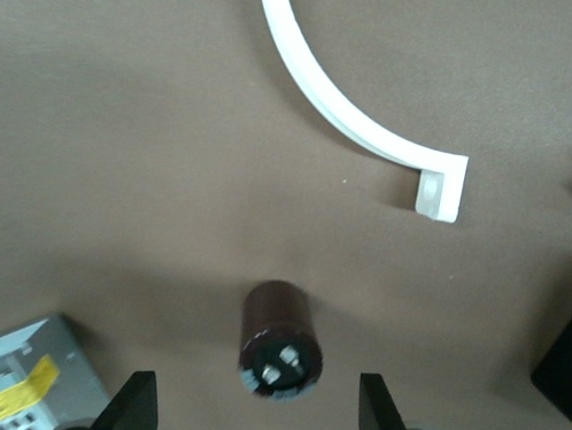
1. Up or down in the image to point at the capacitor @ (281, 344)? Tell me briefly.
Up in the wrist-cam view.
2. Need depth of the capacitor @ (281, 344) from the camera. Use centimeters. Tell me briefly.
15.4 centimeters, roughly.
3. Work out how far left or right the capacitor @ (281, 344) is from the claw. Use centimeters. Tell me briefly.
For the capacitor @ (281, 344): 0.9 centimeters right.
